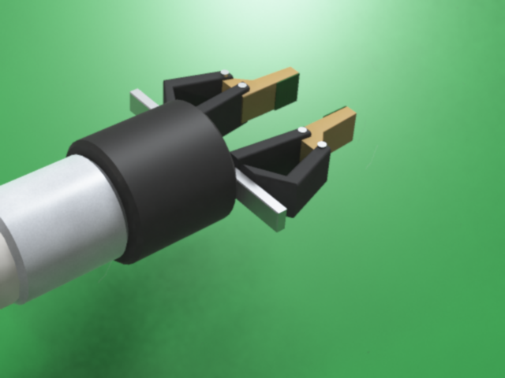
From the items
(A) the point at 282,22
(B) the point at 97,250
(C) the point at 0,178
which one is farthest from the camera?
(A) the point at 282,22

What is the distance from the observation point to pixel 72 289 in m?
0.676

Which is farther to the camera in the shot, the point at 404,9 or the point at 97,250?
the point at 404,9

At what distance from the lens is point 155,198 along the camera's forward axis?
0.561 m

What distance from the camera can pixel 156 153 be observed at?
1.859ft

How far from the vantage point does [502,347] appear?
0.712 m

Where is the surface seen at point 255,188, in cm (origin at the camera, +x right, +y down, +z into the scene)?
(0.1, 0.0, 58.7)

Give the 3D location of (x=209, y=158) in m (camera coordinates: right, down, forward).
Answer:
(-0.021, -0.015, 0.578)

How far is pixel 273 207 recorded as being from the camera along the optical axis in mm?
577

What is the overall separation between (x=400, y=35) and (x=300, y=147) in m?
0.208

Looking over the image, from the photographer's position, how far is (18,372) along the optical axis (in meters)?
0.650

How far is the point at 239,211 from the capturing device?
71.7 centimetres

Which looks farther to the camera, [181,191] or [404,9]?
[404,9]

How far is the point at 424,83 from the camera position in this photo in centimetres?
78.2

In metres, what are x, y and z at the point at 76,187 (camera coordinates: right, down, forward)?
(-0.081, -0.001, 0.550)

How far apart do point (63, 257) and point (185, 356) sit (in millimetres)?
151

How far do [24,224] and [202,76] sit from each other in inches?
6.24

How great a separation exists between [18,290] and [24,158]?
0.180 metres

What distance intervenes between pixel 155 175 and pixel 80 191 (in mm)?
36

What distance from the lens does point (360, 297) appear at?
0.708m

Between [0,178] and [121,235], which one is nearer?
[121,235]

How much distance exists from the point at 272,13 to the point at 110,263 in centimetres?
20.7

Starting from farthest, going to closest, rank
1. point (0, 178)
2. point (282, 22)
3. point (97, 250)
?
point (282, 22) > point (0, 178) > point (97, 250)
